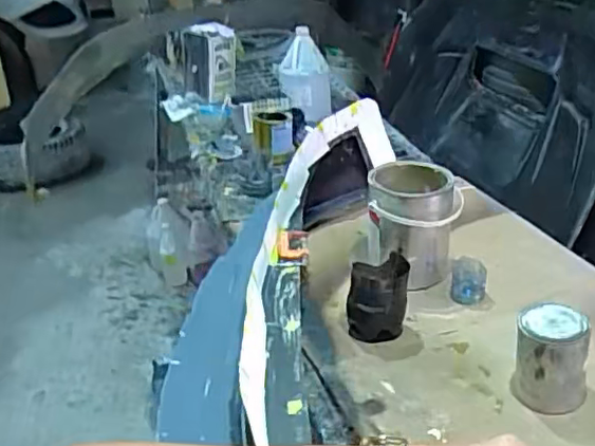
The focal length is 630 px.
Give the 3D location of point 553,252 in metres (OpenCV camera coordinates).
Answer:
(0.541, 0.062, 1.265)

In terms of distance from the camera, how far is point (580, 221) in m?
1.958

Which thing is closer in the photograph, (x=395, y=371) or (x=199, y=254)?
(x=395, y=371)

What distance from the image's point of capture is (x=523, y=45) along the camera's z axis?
2394 millimetres

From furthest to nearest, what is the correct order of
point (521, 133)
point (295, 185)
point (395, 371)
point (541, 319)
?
point (521, 133) → point (295, 185) → point (395, 371) → point (541, 319)

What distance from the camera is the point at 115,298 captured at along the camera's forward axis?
2.474m

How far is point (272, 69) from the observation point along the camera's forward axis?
8.122 feet

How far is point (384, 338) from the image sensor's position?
105.9cm

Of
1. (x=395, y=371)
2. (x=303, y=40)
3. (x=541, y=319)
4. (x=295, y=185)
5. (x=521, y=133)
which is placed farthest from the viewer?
(x=521, y=133)

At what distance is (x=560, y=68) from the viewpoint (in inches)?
89.55

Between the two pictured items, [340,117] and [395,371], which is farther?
[340,117]

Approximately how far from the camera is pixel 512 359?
0.979m

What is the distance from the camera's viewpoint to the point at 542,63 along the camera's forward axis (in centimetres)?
234.3

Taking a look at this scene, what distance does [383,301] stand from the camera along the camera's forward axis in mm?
1008

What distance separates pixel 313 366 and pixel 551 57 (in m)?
1.823

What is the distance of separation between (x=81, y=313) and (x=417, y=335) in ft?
5.527

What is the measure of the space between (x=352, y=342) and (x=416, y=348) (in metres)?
0.109

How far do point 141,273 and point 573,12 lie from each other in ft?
6.555

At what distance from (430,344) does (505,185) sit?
1.435 metres

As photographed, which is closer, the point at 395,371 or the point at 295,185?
the point at 395,371

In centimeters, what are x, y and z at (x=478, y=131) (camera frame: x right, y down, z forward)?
(78.7, -39.7, 264.8)

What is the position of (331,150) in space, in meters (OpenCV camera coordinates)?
(0.080, -0.159, 1.398)

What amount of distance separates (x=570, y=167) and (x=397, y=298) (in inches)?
53.25
